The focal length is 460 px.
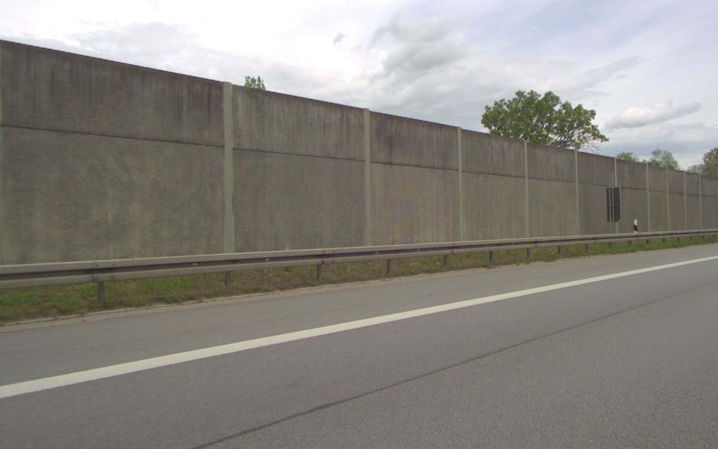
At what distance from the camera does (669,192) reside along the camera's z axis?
2656 centimetres

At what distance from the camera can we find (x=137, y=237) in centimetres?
917

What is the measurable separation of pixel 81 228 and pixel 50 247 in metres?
0.56

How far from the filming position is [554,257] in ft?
48.8

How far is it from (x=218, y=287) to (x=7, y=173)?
3904 millimetres

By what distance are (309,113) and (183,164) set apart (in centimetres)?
339

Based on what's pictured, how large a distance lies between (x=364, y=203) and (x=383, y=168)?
4.01ft

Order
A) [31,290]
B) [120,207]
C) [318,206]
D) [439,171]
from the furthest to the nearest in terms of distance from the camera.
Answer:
1. [439,171]
2. [318,206]
3. [120,207]
4. [31,290]

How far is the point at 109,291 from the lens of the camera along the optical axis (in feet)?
25.2

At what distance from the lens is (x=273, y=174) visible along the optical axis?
11.0 meters

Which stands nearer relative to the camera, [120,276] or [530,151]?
[120,276]

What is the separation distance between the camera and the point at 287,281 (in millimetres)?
9451

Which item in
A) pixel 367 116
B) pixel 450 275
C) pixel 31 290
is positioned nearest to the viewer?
pixel 31 290

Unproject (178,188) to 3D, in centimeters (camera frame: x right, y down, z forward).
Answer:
(-372, -71, 965)

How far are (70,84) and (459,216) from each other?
1103 centimetres

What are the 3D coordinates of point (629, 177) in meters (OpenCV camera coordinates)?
(13.87, -2.31, 23.26)

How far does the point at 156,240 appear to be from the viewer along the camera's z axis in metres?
9.38

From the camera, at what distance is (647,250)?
18669mm

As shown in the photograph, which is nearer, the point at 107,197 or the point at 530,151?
the point at 107,197

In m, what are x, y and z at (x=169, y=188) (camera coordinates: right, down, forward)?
(-3.86, -0.71, 9.54)

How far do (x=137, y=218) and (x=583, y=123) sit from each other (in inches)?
1900

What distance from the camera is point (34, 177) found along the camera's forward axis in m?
8.15
